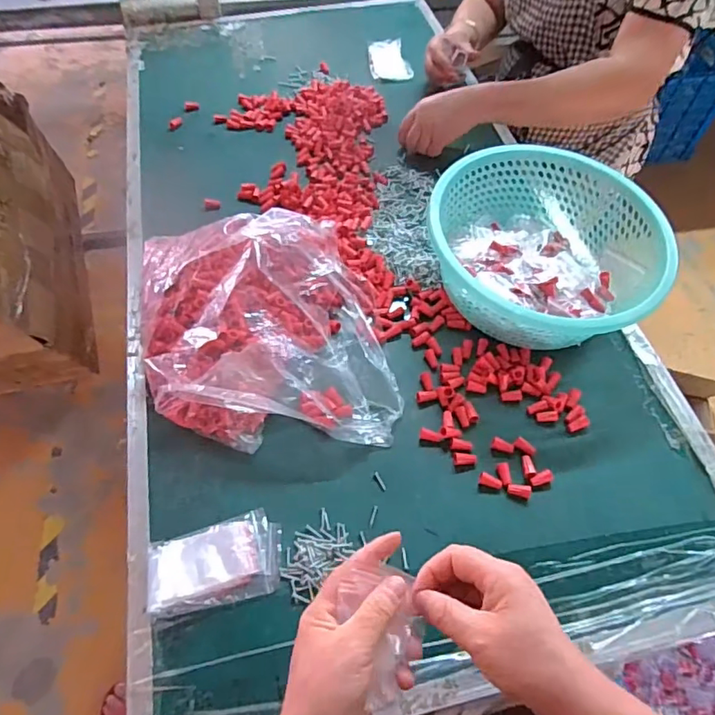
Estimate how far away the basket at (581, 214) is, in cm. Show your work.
Edges: (432, 246), (678, 246)
Actual size ≈ 29.7 cm
Apparent size = 678 - 432 = 246 px
Focal length ≈ 540 px
Depth = focal length · actual size / apparent size = 540 · 29.7 / 246 = 65.2 cm
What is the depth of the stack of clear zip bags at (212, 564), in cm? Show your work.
Edges: (147, 583), (280, 547)
Actual size ≈ 12.8 cm
Apparent size = √((280 - 147)² + (583 - 547)²) = 138 px
Depth = focal length · actual size / apparent size = 540 · 12.8 / 138 = 50.1 cm
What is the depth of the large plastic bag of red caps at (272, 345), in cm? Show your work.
Edges: (143, 357), (387, 359)
Actual size ≈ 27.3 cm
Apparent size = √((387 - 143)² + (359 - 357)²) = 244 px
Depth = focal length · actual size / apparent size = 540 · 27.3 / 244 = 60.4 cm
